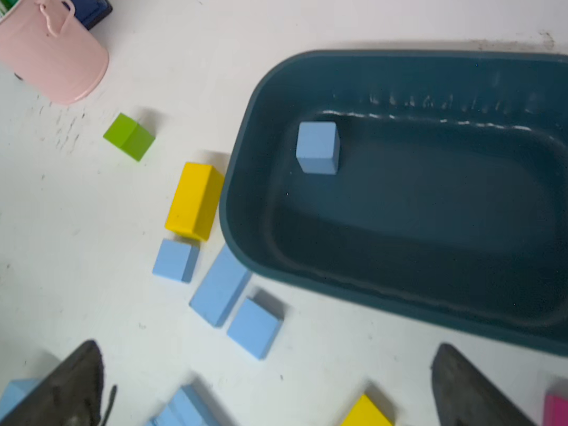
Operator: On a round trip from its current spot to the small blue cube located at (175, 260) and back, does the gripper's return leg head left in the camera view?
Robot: no
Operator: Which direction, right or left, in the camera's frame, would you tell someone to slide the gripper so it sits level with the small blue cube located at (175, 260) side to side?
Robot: left
